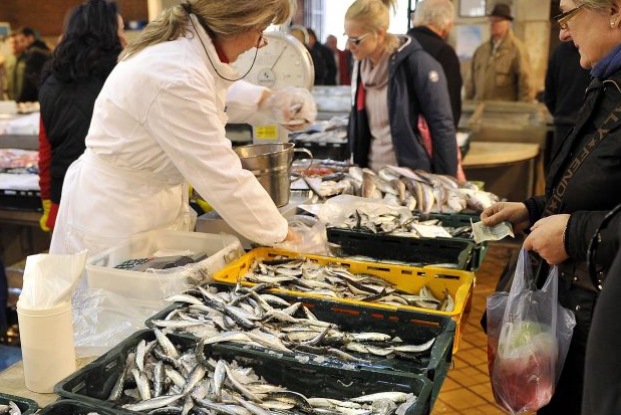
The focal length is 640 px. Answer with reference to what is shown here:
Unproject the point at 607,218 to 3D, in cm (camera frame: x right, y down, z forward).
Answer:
(69, 3, 152)

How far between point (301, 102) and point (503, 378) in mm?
1752

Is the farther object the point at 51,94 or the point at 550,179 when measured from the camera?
the point at 51,94

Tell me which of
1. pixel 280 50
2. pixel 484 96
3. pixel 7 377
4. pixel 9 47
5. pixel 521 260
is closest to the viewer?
pixel 7 377

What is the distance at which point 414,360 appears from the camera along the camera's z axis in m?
1.80

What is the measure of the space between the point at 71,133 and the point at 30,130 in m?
2.21

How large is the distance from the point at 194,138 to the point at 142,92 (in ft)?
0.79

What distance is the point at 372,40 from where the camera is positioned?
13.4ft

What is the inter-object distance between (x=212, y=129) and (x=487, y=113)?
228 inches

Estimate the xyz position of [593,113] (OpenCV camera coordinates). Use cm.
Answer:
(82, -27, 188)

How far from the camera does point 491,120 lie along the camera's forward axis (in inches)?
287

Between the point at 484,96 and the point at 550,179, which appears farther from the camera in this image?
the point at 484,96

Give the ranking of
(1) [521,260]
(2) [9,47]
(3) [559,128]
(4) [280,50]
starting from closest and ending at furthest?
(1) [521,260], (4) [280,50], (3) [559,128], (2) [9,47]

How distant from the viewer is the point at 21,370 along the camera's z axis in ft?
5.91

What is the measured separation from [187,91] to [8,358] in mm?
2788

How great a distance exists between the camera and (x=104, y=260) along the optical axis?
231 centimetres

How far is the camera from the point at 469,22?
10202mm

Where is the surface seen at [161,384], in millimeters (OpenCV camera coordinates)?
(-377, 445, 1626)

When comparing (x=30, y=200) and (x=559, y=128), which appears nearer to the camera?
(x=30, y=200)

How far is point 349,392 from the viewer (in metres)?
1.61

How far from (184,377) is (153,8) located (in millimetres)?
10164

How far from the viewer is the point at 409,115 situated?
162 inches

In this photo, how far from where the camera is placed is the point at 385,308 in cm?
193
